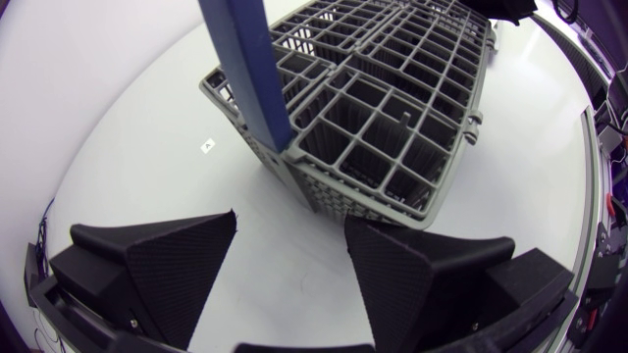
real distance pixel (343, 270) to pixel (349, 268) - 0.2 inches
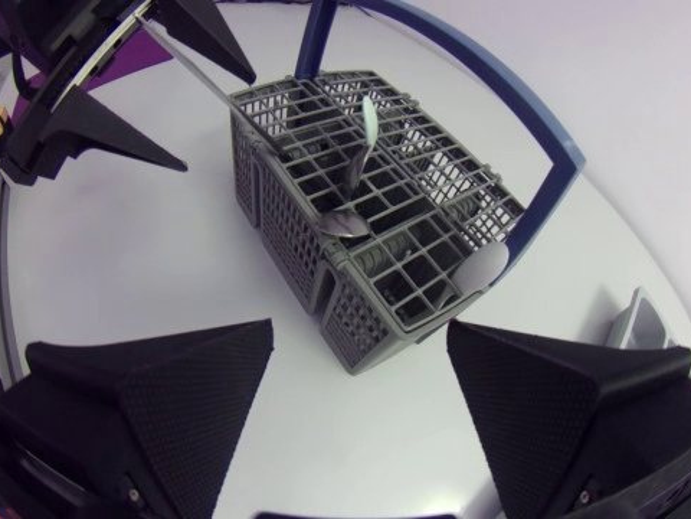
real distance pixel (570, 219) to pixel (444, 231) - 15.0 inches
